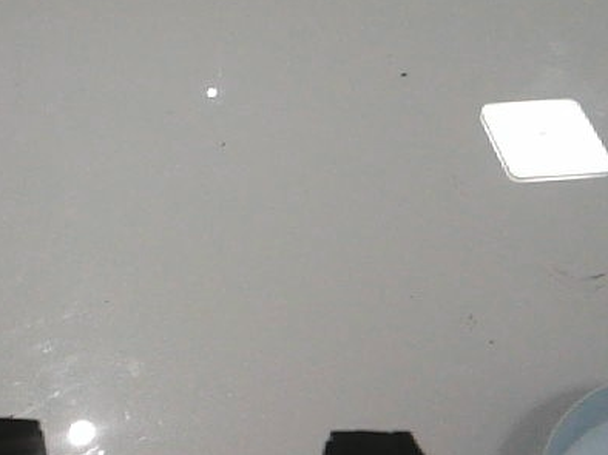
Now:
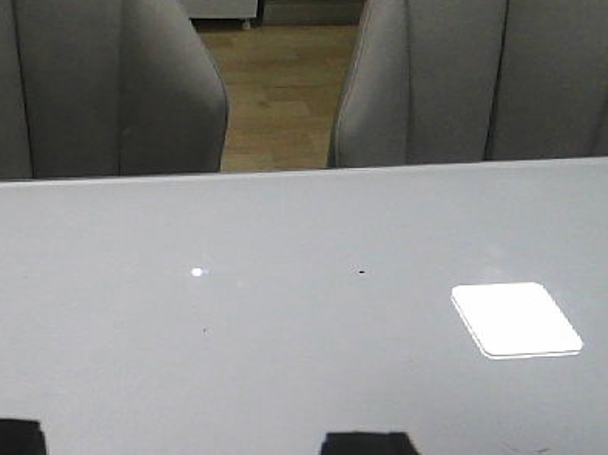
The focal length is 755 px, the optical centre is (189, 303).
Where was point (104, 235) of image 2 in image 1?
[108, 36]
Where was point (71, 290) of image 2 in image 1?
[73, 101]
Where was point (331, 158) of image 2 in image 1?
out of view
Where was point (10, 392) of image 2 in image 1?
[8, 215]
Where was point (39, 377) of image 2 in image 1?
[40, 198]
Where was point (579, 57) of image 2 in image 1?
out of view
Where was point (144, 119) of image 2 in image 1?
out of view
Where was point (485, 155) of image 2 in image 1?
out of view
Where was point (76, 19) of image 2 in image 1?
out of view
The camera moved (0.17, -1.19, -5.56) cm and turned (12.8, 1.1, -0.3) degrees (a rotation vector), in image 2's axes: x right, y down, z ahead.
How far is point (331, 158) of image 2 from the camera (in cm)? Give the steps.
Match in image 1: out of view, so can't triangulate
Depth by eye ~ 93.4 cm
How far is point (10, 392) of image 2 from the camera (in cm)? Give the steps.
Match in image 1: (8, 215)
Lens distortion: small
Without the rotation = (8, 215) rotated by (-12.8, -1.1, 0.3) degrees = (-7, 383)
Parallax in x = -7 - 10 = -17 px
Pixels from centre = -7 - 189 = -196 px
Depth = (focal length * move right - pixels from centre * move ahead) / parallax = (755 * 0.17 - (-196) * (-5.56)) / (-17) = (128.35 - 1089.76) / (-17) = -961.41 / (-17) = 56.6 cm
